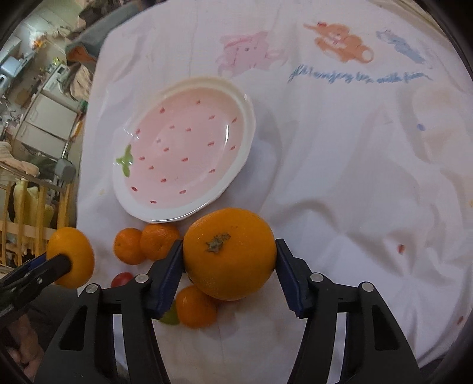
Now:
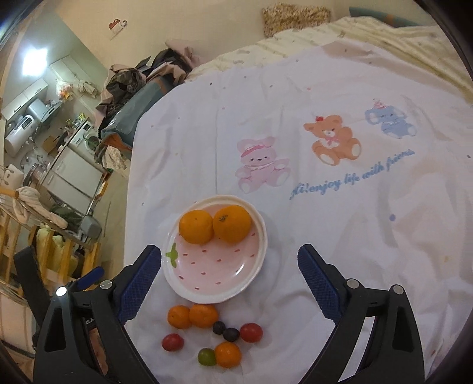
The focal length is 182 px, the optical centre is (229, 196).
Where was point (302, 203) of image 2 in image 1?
[305, 86]
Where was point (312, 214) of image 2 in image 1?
[320, 100]
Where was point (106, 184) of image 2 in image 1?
[80, 124]
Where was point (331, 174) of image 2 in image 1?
[340, 68]
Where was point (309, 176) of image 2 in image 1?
[312, 63]
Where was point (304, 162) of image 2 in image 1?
[304, 51]
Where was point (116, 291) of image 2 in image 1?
on the gripper
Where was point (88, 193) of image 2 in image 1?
[63, 136]
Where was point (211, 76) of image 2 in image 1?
out of view
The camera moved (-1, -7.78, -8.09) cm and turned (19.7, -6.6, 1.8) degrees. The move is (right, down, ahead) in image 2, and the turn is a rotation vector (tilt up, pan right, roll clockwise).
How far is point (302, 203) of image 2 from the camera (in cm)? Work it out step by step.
Same point in image 1: (305, 86)
Lens distortion: too large to triangulate
Estimated depth ≈ 27.3 cm
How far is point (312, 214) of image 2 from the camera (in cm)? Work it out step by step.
Same point in image 1: (320, 100)
Lens distortion: too large to triangulate
Estimated depth ≈ 25.6 cm
